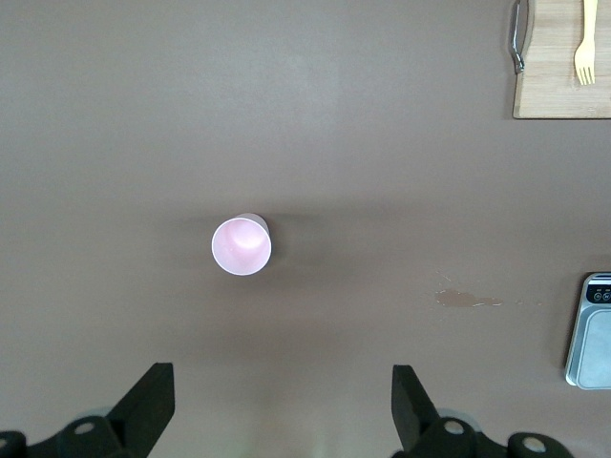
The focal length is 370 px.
Q1. left or right of the gripper, the pink cup at (241, 240)?
A1. left

Q2. What depth does the camera see the pink cup at (241, 240) at? A rough figure will do.
A2. 55 centimetres

Q3. The pink cup at (241, 240): does the gripper go up or down in its camera picture to point straight at it?
A3. up

